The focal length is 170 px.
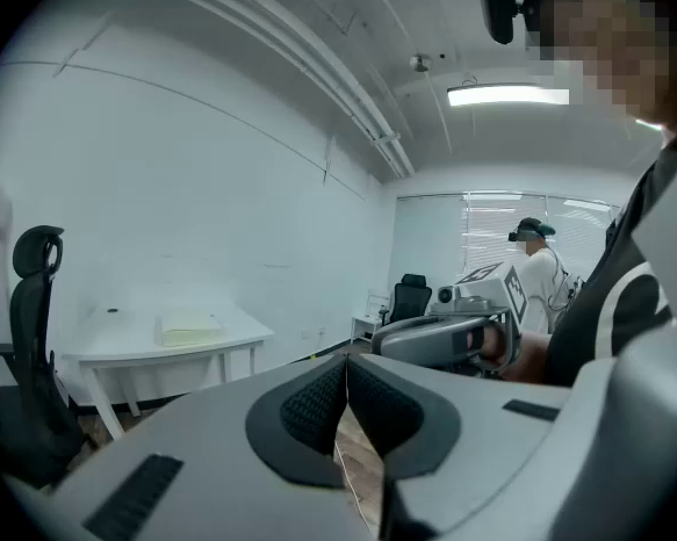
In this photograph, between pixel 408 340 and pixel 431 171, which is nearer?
pixel 408 340

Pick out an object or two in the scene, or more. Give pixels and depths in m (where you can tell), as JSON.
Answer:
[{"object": "folder", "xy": [191, 327], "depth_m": 0.579}, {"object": "worktop", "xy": [120, 348]}]

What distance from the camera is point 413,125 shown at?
2.295 m

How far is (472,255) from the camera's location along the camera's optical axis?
6.490 feet

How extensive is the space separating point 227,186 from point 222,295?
0.795 metres

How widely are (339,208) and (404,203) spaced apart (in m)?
1.205

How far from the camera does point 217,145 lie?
954 millimetres

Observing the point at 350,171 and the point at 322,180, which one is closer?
the point at 322,180

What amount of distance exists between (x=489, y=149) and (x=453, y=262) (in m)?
1.827

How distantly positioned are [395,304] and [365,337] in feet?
2.627

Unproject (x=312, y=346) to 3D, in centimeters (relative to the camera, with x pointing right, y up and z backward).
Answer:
(-30.1, -89.1, -195.0)

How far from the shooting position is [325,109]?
5.401 feet

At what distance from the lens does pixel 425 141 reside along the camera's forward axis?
2.320 meters

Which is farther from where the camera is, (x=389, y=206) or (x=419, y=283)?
(x=389, y=206)

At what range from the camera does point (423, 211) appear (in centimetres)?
240.1

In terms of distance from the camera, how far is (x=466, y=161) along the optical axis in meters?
1.970

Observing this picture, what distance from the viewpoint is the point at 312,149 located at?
162.0 centimetres

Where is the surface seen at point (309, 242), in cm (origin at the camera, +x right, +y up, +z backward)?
(-29.5, 29.0, -175.5)
